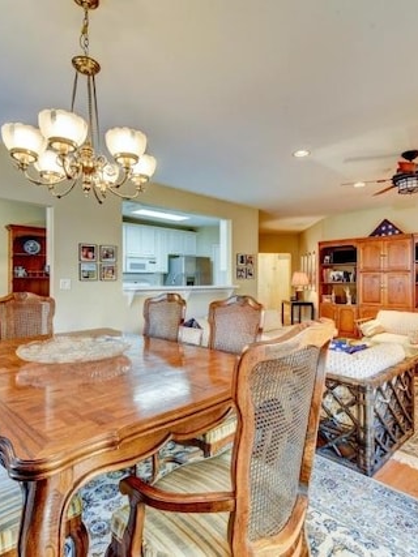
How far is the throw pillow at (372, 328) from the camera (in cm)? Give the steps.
Opposite edges: (360, 332), (382, 325)
True size ~ 32.4 cm
Apparent size = sqrt((382 - 360)**2 + (332 - 325)**2) = 23 px
Focal length ~ 350 px
Distance from the camera = focal length * true size / apparent size = 350 * 32.4 / 23 = 493.0 cm
